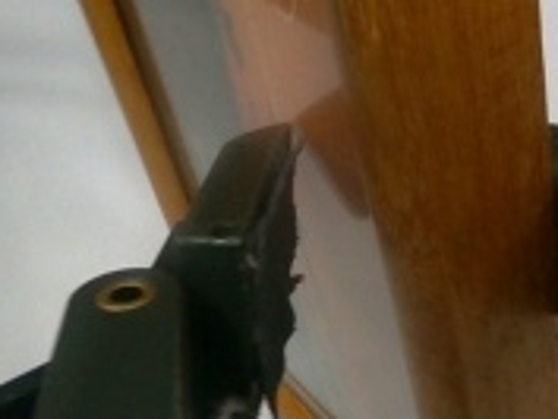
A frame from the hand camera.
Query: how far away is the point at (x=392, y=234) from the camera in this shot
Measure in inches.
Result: 3.2 inches.
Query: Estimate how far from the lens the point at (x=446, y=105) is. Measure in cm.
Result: 7.2 centimeters.
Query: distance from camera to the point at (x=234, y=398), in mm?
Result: 75 millimeters.
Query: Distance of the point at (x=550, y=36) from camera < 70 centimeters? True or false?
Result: True.
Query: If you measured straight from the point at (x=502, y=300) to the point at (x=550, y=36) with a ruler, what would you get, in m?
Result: 0.257 meters.
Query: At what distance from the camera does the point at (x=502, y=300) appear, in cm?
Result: 8.6 centimeters.
